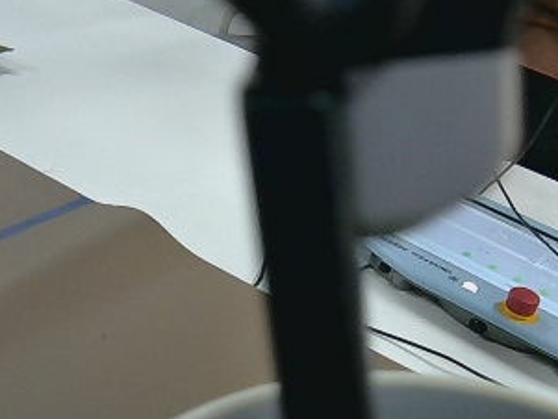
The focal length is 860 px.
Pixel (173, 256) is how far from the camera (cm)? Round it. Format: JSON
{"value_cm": 60}
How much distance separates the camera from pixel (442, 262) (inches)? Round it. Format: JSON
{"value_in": 32}
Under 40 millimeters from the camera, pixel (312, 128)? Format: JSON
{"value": false}
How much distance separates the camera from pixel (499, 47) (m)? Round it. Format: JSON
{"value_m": 0.09}
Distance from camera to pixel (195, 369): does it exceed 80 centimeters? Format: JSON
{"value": false}
